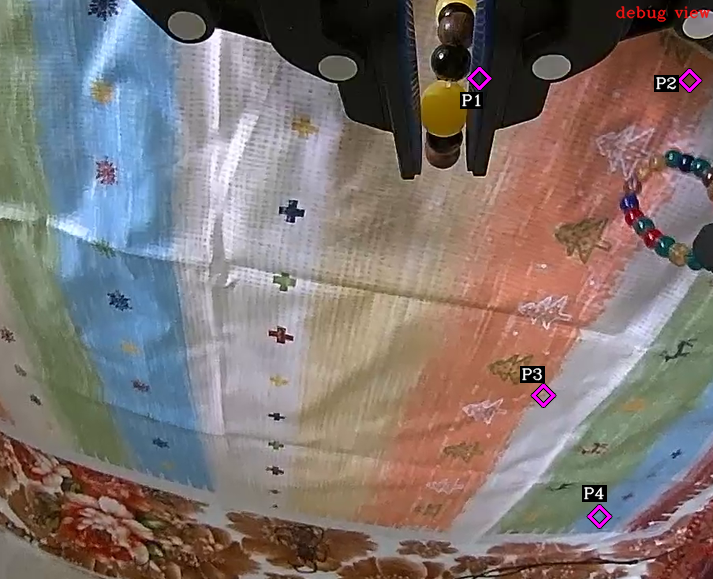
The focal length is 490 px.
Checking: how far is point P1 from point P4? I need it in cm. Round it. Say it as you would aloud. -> Seventy centimetres
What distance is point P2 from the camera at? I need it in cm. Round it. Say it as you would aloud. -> Twenty-one centimetres
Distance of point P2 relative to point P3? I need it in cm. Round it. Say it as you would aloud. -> Thirty centimetres
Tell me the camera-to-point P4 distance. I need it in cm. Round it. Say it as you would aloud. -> Fifty-eight centimetres
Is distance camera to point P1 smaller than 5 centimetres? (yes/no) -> No
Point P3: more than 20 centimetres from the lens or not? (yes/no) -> Yes
